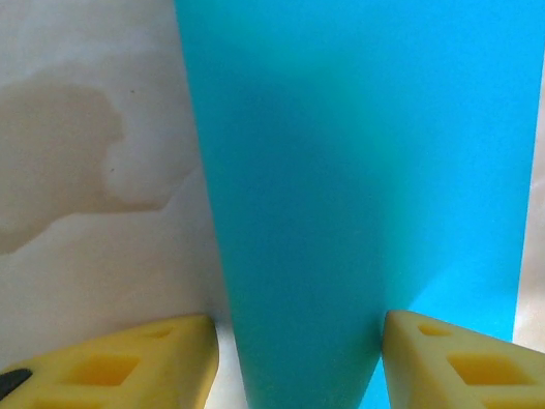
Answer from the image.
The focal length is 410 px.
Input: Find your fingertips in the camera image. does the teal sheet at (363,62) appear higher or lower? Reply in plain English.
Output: In the camera image, the teal sheet at (363,62) appears higher than the fingertips.
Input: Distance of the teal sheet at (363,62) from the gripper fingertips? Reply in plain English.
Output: The straight-line distance between the gripper tips and the teal sheet at (363,62) is 6.1 centimeters.
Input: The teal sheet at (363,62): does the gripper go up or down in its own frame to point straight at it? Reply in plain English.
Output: For pointing at the teal sheet at (363,62), the required vertical shift in the gripper's frame is up.
